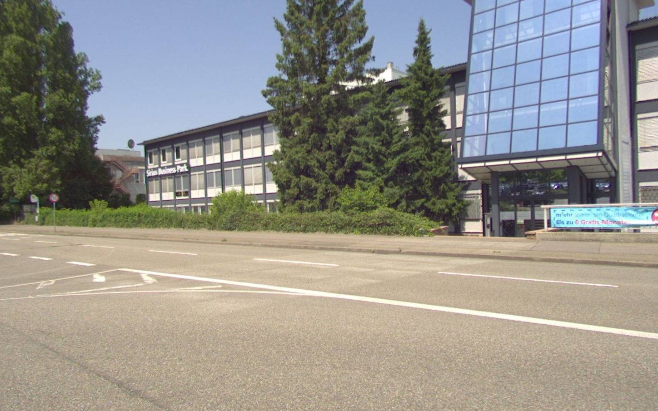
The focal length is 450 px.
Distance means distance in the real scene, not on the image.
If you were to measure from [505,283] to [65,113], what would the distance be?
193 feet

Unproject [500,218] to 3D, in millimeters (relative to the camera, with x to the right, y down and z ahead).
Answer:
(8600, 651, 23024)

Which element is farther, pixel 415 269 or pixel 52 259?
pixel 52 259

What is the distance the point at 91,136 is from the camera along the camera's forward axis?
66.0 m

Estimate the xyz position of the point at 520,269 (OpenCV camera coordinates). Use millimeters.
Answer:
(4557, 1492, 10943)

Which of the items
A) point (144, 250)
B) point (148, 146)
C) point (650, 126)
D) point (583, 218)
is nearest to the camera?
point (583, 218)

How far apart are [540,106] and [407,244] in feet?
32.6

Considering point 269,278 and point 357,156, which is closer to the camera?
point 269,278

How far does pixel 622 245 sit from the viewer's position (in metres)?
14.2

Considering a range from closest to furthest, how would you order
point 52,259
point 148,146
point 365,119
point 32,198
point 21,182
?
1. point 52,259
2. point 365,119
3. point 32,198
4. point 21,182
5. point 148,146

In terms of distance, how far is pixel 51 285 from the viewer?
9.65m

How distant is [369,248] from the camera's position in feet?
54.1

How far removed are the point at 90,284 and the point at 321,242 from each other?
10564 mm

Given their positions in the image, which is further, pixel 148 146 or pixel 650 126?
pixel 148 146

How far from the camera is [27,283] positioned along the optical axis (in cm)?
1006

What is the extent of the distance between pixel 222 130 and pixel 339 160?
22.7 meters

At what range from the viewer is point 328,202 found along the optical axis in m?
28.7

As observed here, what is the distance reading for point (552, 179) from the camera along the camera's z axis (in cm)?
2135

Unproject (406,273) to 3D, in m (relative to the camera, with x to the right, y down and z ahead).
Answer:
(1.80, 1.54, 10.65)

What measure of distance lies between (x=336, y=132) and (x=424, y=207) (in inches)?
282

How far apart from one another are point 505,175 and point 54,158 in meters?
49.6

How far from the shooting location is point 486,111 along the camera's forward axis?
2574 cm

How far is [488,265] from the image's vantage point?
1202 centimetres
